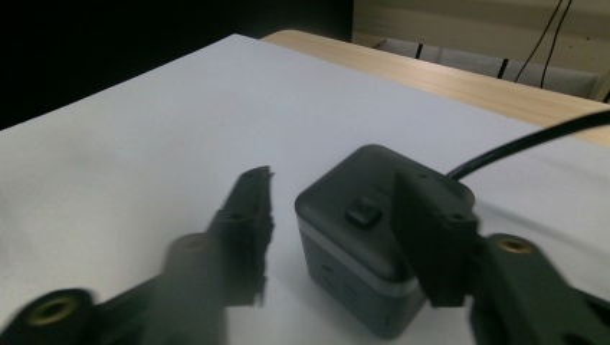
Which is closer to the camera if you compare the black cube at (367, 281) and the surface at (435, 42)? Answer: the black cube at (367, 281)
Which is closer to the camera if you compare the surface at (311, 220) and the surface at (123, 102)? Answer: the surface at (311, 220)
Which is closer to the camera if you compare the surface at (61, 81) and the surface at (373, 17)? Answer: the surface at (61, 81)
